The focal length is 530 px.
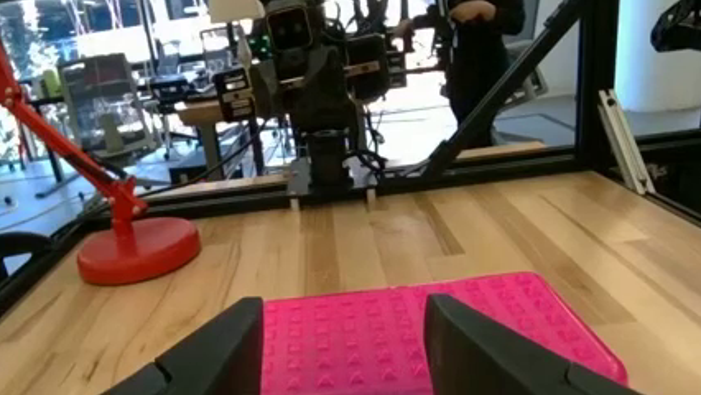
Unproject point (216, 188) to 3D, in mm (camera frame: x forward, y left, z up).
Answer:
(854, 219, 14)

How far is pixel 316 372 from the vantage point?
11.33 inches

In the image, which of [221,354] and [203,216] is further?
[203,216]

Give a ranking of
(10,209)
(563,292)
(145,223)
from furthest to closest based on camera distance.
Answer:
(10,209)
(145,223)
(563,292)

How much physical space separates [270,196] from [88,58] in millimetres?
3363

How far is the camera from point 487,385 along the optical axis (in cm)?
7.8

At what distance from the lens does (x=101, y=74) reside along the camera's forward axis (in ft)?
11.586

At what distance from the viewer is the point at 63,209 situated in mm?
3609

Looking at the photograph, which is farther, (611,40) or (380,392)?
(611,40)

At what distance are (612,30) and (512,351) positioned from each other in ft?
2.398

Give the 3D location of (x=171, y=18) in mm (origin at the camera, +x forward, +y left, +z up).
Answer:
(4157, 1412, 1405)

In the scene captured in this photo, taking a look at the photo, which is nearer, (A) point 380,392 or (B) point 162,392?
(B) point 162,392

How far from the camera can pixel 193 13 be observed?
4.166m

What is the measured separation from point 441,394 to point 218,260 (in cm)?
53.9

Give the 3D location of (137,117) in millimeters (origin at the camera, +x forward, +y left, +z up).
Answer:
(3563, 1464, 548)

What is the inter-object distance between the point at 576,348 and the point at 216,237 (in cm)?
48.5

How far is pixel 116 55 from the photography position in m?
3.596

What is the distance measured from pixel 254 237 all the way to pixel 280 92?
0.628ft

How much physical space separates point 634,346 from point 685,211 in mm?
288

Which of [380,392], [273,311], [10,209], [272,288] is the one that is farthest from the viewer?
[10,209]

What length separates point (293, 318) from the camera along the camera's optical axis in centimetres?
34.5

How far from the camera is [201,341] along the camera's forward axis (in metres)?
0.079

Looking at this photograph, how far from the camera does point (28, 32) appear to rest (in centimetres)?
413.2
